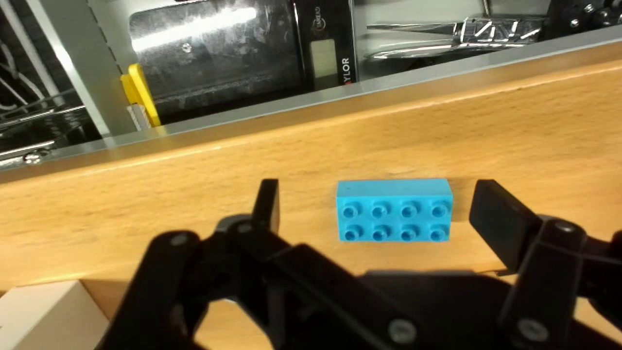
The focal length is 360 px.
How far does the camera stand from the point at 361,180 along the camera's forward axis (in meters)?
0.236

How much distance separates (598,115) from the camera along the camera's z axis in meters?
0.201

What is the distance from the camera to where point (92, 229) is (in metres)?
0.281

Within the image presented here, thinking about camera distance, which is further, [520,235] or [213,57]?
[213,57]

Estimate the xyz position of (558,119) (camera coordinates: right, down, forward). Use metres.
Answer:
(0.140, -0.033, 0.204)

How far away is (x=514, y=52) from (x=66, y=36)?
0.371 metres

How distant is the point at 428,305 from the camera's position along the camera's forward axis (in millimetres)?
84

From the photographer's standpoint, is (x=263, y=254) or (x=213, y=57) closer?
(x=263, y=254)

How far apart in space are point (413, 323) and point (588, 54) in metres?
0.222

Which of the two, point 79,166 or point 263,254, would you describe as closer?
point 263,254

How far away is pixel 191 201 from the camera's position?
257 millimetres

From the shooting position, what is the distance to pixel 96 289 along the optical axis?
31.4cm

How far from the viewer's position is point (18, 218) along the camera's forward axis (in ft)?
0.932

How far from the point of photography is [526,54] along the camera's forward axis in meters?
0.236

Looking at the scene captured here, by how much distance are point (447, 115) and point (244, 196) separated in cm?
14.2

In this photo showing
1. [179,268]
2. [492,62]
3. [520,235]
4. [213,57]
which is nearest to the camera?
[179,268]

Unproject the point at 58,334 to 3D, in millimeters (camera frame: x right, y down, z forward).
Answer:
(-203, 127, 286)

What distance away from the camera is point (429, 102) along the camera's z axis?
0.209 m

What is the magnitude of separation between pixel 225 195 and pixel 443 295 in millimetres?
190

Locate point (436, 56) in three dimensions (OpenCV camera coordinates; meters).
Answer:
(0.112, -0.108, 0.323)

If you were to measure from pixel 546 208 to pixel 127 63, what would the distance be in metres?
0.405

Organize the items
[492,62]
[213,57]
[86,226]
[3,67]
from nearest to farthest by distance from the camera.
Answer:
[492,62] → [86,226] → [213,57] → [3,67]
